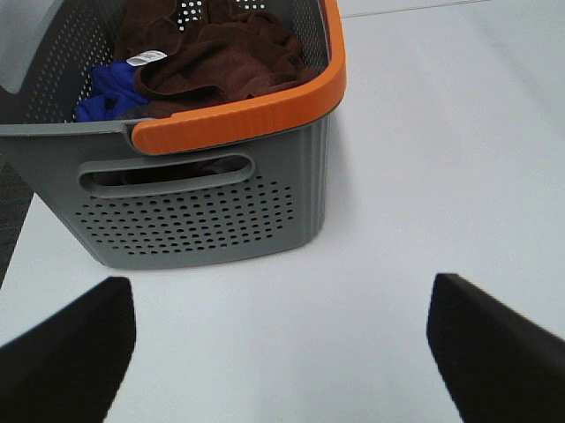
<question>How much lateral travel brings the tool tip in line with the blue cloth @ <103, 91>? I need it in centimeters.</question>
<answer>left 18.6 cm</answer>
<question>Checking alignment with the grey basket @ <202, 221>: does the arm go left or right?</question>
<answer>left</answer>
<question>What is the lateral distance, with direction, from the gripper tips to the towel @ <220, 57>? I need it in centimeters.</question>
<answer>left 6.0 cm</answer>
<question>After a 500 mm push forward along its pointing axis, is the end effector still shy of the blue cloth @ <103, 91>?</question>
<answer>nope</answer>
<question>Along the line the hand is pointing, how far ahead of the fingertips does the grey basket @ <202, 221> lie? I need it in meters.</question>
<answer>0.225 m</answer>
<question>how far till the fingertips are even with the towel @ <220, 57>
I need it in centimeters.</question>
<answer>39.0 cm</answer>
